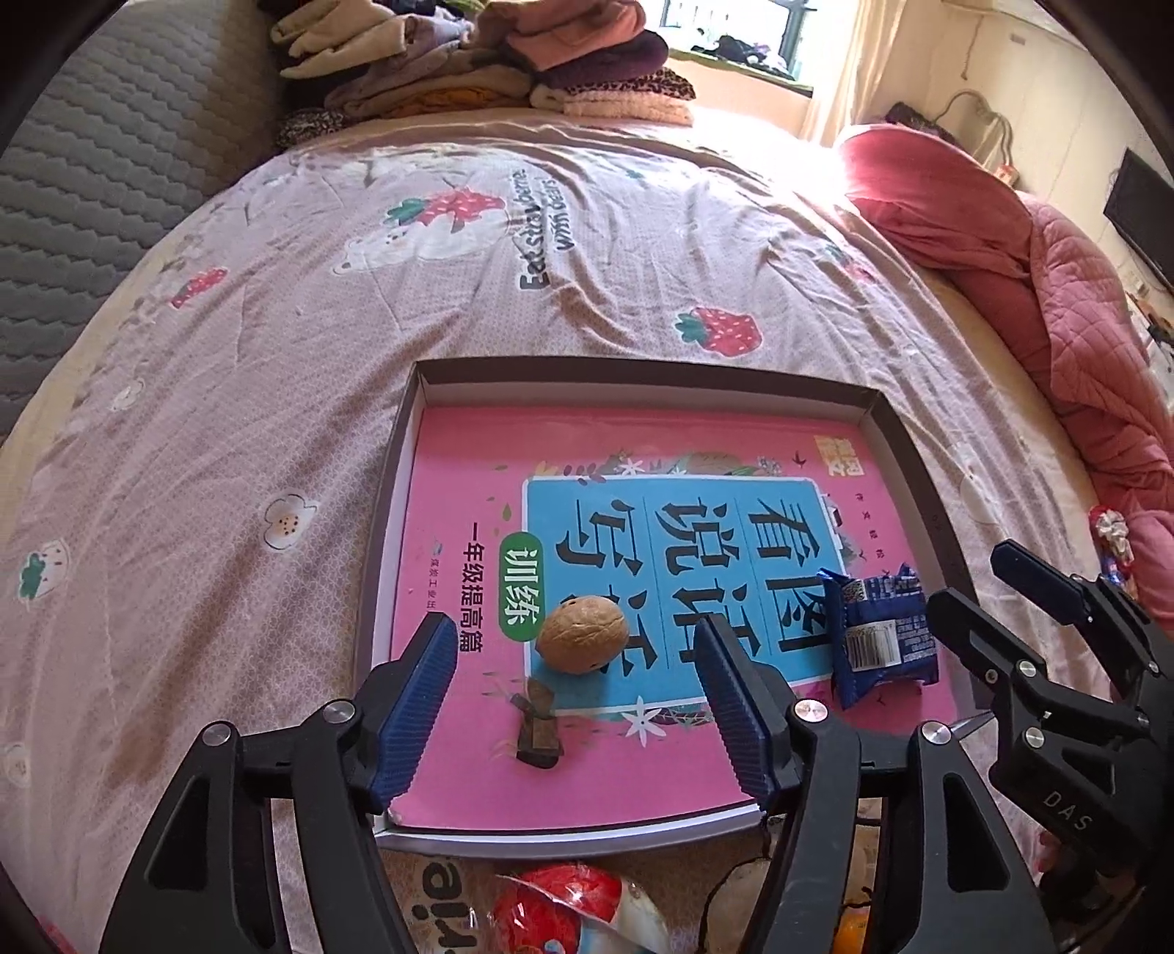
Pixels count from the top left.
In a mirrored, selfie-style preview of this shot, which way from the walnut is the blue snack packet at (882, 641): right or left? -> Left.
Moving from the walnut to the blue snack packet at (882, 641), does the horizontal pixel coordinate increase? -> Yes.
